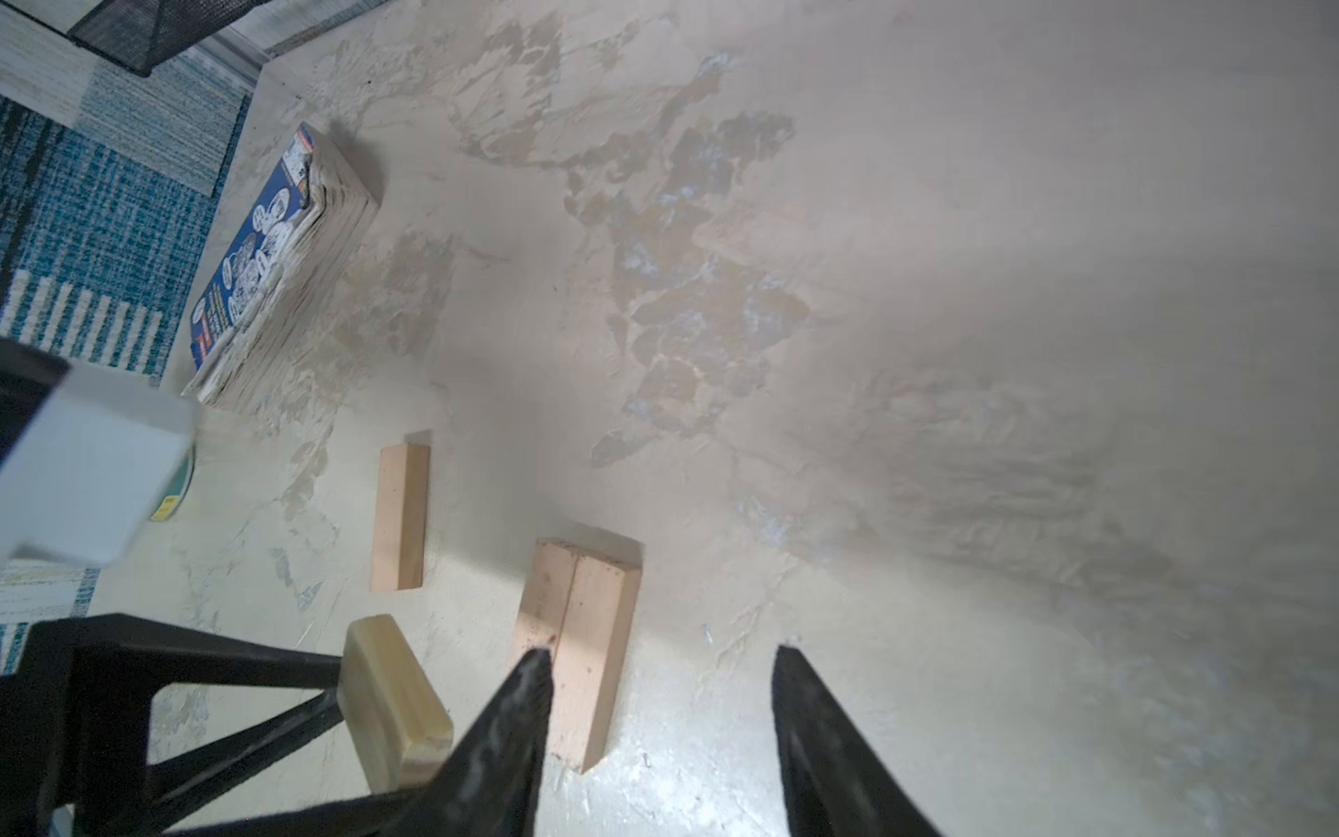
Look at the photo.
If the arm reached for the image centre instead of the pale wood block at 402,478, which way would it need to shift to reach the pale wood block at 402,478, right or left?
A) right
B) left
B
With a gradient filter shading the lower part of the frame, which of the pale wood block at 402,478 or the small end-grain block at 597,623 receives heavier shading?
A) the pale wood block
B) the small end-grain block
B
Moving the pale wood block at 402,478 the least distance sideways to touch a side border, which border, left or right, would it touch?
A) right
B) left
B
